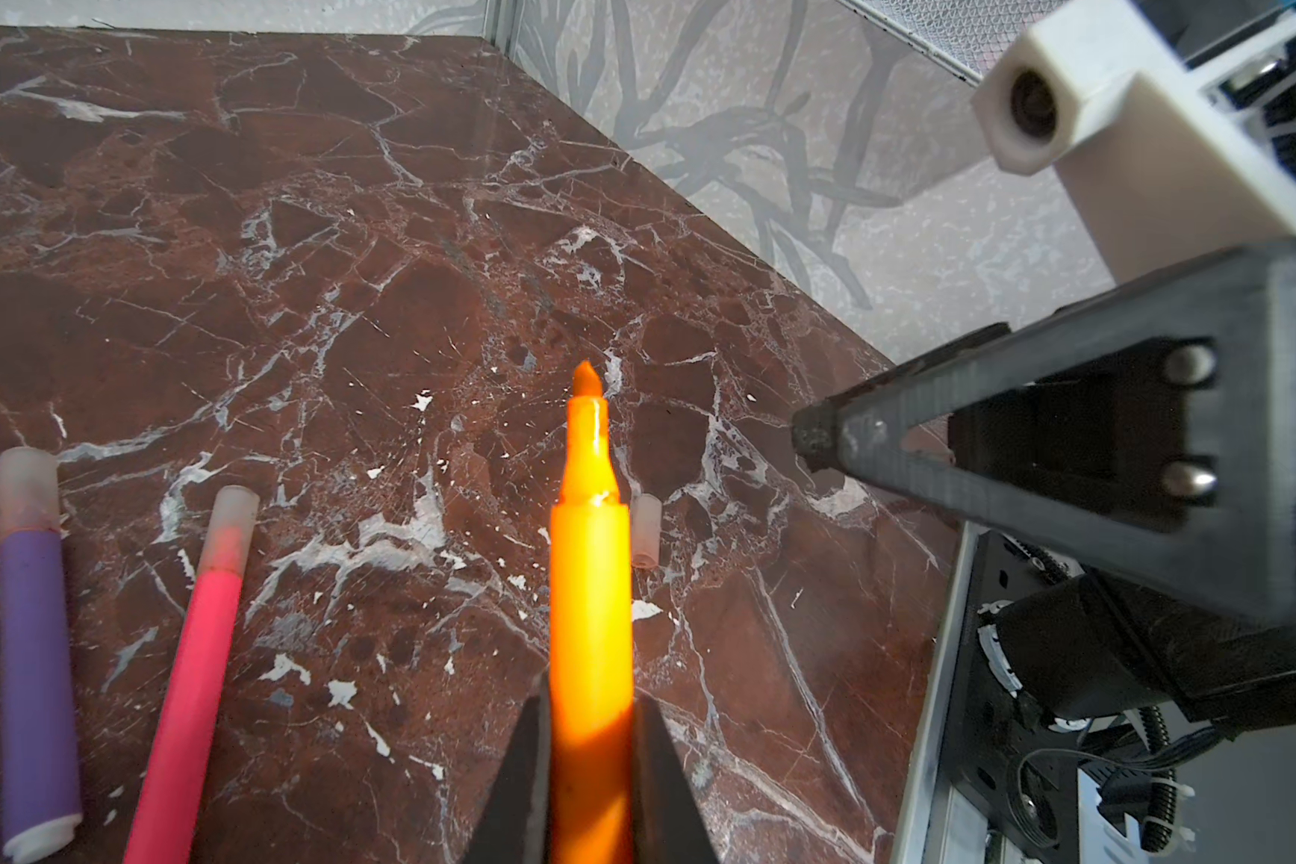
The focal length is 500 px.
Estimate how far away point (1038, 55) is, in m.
0.130
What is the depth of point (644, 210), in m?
0.507
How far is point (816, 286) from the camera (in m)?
0.587
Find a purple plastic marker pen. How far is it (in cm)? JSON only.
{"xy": [37, 699], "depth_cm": 15.6}
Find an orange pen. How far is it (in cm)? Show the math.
Location: (590, 677)
Opposite edges: (551, 626), (631, 626)
Span in pixels = 631 - 551 = 80 px
True span: about 1.4 cm
Depth = focal length * true span / span in pixels = 500 * 1.4 / 80 = 8.8 cm
